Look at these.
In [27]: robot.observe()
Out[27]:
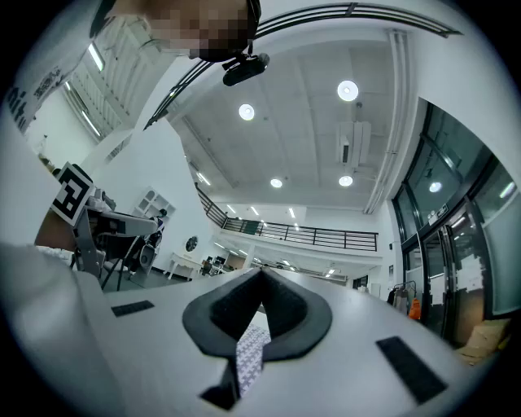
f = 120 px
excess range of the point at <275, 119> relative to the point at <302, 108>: 62 cm
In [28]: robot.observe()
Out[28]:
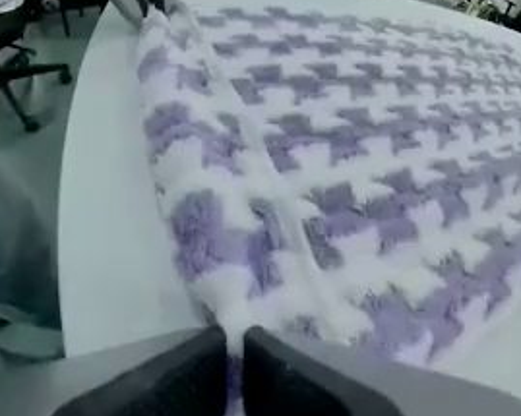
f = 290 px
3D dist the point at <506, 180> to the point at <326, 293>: 15 cm
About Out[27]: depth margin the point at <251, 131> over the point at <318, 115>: 122 cm
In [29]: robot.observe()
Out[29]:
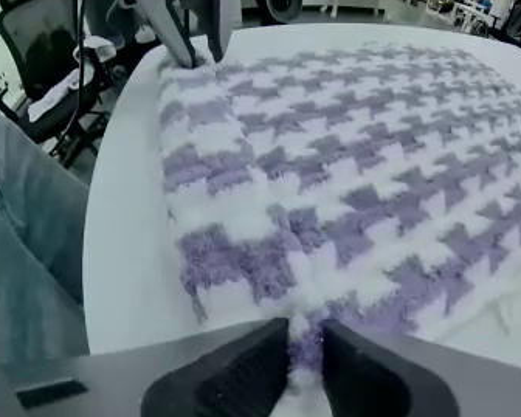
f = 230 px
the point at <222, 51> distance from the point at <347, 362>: 30 cm
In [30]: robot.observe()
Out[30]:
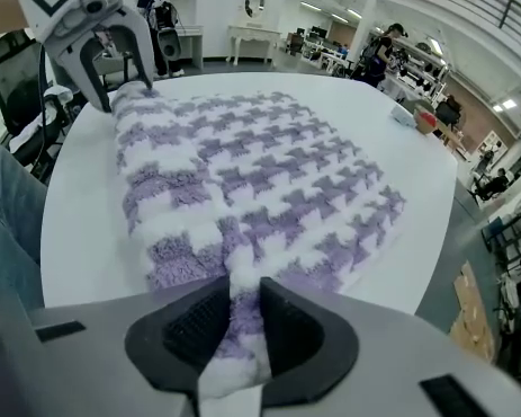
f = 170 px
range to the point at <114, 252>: 10 cm
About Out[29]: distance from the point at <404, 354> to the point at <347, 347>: 2 cm
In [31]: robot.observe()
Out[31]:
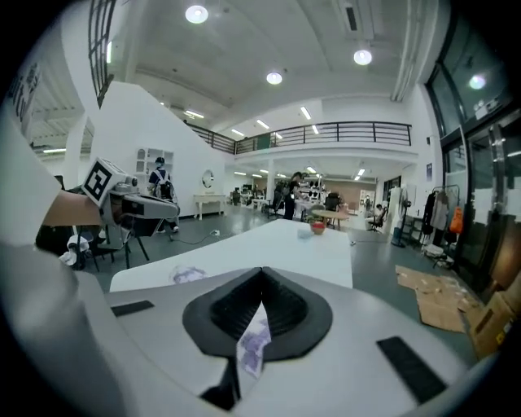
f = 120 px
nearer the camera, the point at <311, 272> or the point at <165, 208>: the point at <165, 208>
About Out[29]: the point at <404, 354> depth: 6 cm
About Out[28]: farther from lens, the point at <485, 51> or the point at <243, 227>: the point at <485, 51>
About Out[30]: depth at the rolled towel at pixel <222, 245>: 11 cm
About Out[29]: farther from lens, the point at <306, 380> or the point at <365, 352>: the point at <306, 380>
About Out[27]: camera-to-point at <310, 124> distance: 360 cm
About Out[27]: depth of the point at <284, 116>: 366 cm
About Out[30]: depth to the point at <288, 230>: 13 cm
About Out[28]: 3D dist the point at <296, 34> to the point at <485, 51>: 27 cm
